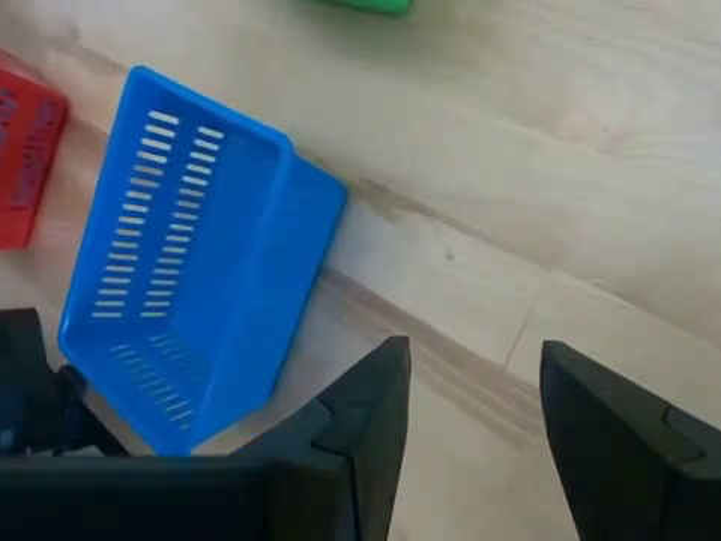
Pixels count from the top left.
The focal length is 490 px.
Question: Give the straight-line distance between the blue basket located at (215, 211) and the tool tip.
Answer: 8.7 inches

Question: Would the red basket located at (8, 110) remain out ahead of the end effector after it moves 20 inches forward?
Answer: no

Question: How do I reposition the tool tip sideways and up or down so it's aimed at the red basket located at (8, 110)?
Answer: 11.5 inches to the left, 1.8 inches up

